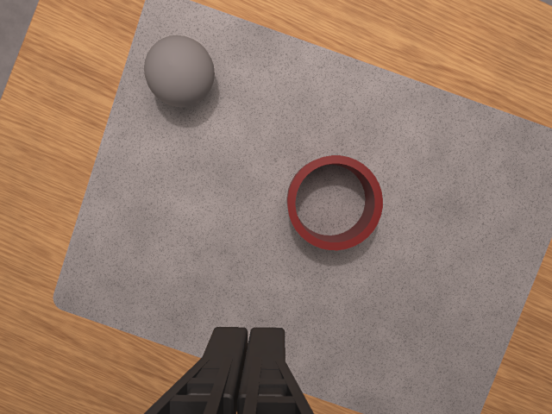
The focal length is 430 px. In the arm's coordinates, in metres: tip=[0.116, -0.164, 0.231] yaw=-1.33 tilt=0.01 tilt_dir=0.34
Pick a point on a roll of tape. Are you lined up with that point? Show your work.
Roll of tape: pixel (364, 220)
Going straight down, the gripper lands at: (272, 223)
Error right in the image ~ 0.094 m
Error up in the image ~ 0.008 m
Image right, in the arm's axes = (cos(yaw), sin(yaw)) = (cos(-1.33), sin(-1.33)) = (0.238, -0.971)
Image up, in the arm's axes = (-sin(yaw), cos(yaw)) = (0.971, 0.238)
Move = error right * image right + error up * image up = 0.094 * (0.238, -0.971) + 0.008 * (0.971, 0.238) = (0.030, -0.089) m
New position = tip + move = (0.116, -0.164) + (0.030, -0.089) = (0.146, -0.253) m
Length of the move = sqrt(0.030**2 + (-0.089)**2) = 0.094 m
Lined up (within 0.02 m)? 0.094 >= 0.02, so no
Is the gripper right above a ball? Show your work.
Ball: pixel (178, 71)
Going straight down, the gripper lands at: (272, 223)
Error right in the image ~ -0.085 m
Error up in the image ~ 0.144 m
Image right, in the arm's axes = (cos(yaw), sin(yaw)) = (cos(-1.33), sin(-1.33)) = (0.238, -0.971)
Image up, in the arm's axes = (-sin(yaw), cos(yaw)) = (0.971, 0.238)
Move = error right * image right + error up * image up = -0.085 * (0.238, -0.971) + 0.144 * (0.971, 0.238) = (0.120, 0.117) m
New position = tip + move = (0.116, -0.164) + (0.120, 0.117) = (0.236, -0.047) m
Length of the move = sqrt(0.120**2 + 0.117**2) = 0.168 m
Lined up (within 0.02 m)? 0.168 >= 0.02, so no
